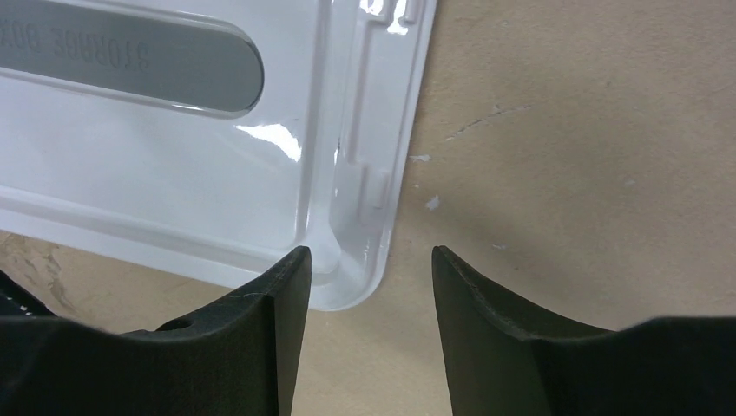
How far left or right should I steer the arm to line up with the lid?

3.1 inches to the left

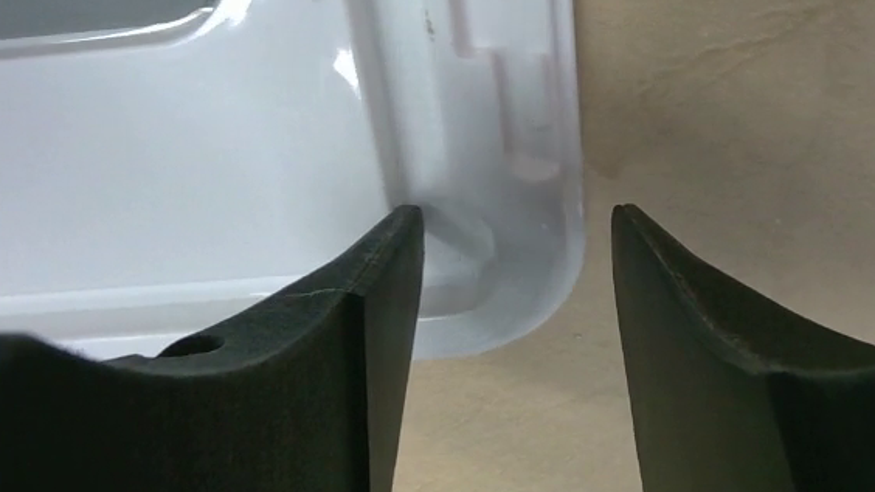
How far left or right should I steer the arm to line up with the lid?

2.5 inches to the left

